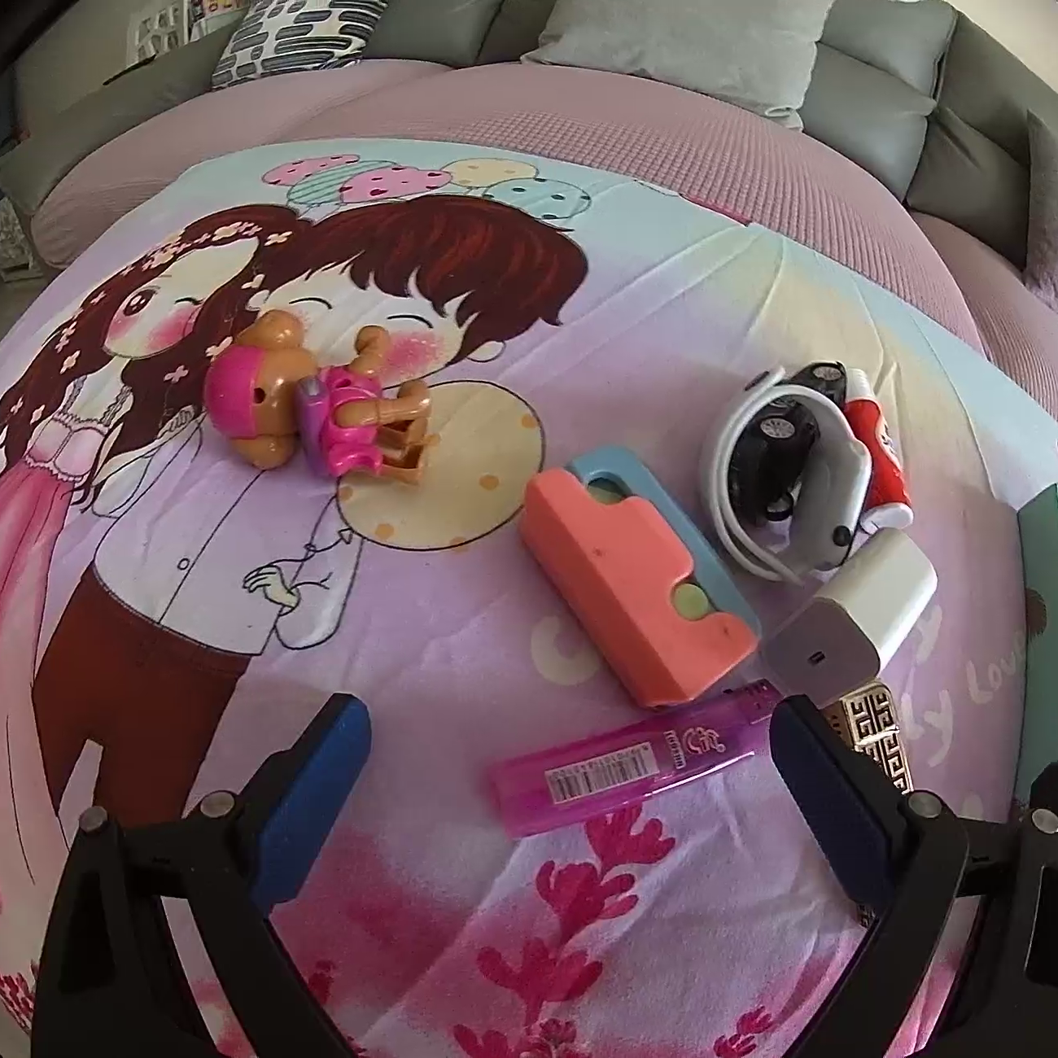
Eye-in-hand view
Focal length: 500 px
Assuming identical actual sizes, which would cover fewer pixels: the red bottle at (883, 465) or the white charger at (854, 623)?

the red bottle

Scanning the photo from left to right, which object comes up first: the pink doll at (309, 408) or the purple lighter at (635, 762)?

the pink doll

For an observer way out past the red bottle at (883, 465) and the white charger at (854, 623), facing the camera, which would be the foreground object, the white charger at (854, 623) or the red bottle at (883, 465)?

the red bottle

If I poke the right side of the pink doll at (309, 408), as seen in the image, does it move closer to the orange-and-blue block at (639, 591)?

no

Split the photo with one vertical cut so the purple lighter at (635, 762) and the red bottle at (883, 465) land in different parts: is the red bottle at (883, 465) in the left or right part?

right

